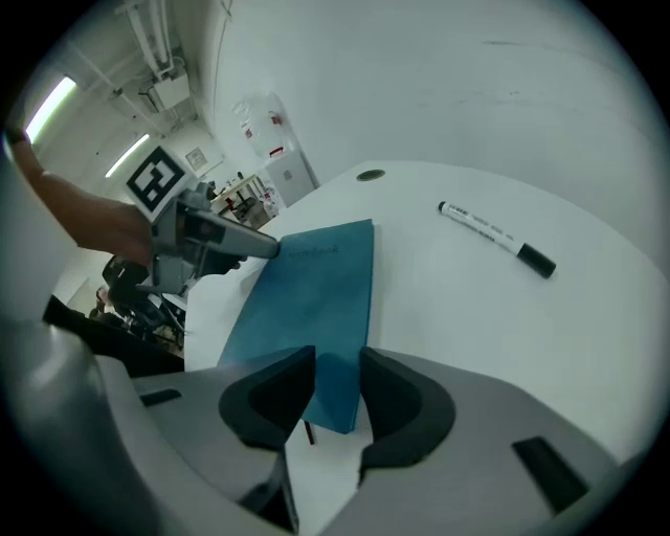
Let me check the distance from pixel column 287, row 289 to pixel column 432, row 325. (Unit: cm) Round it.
14 centimeters
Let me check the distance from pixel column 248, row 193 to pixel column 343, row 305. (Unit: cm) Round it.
468 centimeters
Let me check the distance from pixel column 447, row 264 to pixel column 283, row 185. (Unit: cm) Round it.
119 centimeters
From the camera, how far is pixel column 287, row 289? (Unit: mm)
157 millimeters
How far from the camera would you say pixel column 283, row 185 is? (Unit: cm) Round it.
105 centimeters
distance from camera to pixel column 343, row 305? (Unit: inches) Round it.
5 inches
